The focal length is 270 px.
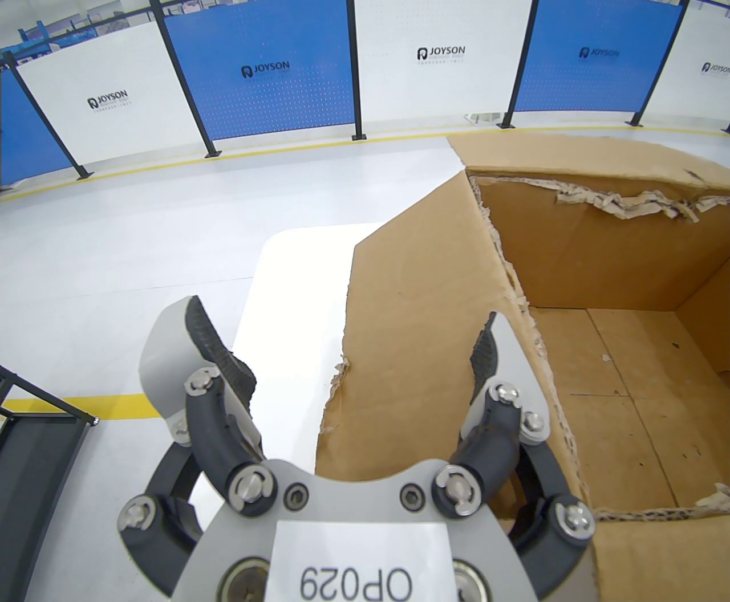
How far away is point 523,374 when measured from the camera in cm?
8.6

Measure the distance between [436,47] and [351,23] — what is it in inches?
28.69

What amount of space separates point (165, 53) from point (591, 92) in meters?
3.876

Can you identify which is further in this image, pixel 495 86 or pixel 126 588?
pixel 495 86

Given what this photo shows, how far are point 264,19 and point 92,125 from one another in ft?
6.169

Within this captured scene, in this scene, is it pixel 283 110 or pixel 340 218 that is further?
pixel 283 110

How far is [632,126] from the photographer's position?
2.648 metres

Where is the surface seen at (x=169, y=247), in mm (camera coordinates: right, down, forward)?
(-1159, -375, 1669)

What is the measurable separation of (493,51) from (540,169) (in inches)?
120.69

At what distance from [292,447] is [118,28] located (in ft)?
10.961

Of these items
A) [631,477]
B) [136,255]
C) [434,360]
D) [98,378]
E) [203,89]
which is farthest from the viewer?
[203,89]

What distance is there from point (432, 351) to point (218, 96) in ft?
10.217

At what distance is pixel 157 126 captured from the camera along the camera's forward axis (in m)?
2.416

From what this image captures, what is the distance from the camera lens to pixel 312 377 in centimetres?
27.5

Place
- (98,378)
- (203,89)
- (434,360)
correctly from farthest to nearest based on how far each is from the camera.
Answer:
(203,89) → (98,378) → (434,360)

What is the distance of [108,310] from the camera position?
1.363 meters

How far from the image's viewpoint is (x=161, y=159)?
8.672 ft

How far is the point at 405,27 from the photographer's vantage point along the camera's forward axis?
2.052 meters

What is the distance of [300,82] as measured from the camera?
2282mm

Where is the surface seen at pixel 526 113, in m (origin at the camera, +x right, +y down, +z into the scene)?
(1.731, -1.961, 2.627)

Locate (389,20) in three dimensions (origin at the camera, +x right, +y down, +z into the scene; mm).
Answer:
(272, -2269, 2012)

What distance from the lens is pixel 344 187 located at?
200.2 cm

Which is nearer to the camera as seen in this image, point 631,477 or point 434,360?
point 434,360
